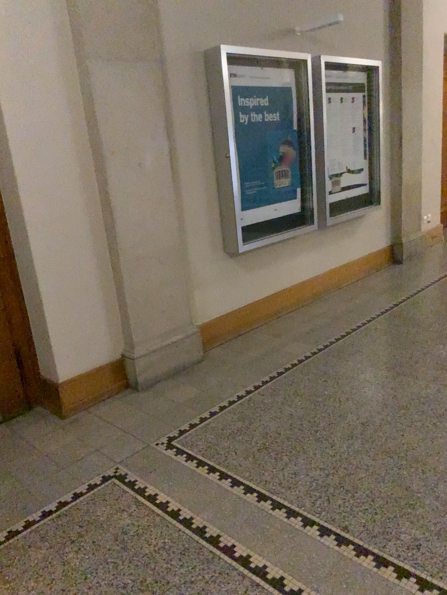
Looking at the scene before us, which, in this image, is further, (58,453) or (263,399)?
(263,399)

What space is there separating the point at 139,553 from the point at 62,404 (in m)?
1.31

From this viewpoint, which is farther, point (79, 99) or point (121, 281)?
point (121, 281)

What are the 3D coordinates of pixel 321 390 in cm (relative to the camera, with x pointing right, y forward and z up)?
(61, 307, -62)

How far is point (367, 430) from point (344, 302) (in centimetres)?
223

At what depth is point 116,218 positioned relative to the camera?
3076 mm

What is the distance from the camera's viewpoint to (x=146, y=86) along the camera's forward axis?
10.1 feet

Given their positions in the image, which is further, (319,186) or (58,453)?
(319,186)

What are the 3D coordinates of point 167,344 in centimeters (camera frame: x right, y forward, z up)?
(-39, 348, -38)

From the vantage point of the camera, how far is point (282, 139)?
415 cm

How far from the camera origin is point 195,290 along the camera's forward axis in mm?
3828

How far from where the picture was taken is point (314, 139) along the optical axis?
4418 mm

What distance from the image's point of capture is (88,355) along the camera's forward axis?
10.4ft

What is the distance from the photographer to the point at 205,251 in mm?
3836

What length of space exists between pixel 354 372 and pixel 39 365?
2.03m

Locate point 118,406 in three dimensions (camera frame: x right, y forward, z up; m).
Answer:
(-0.66, 3.13, -0.74)

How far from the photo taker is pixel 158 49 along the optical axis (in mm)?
3191

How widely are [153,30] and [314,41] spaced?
1917mm

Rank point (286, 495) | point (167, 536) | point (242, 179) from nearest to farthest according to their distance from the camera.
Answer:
point (167, 536) → point (286, 495) → point (242, 179)

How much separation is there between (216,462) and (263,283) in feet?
7.11

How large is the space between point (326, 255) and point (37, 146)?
9.99 ft

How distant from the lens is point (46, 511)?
7.27 feet

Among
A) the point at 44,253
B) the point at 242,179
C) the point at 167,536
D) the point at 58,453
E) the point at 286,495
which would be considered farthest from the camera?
the point at 242,179
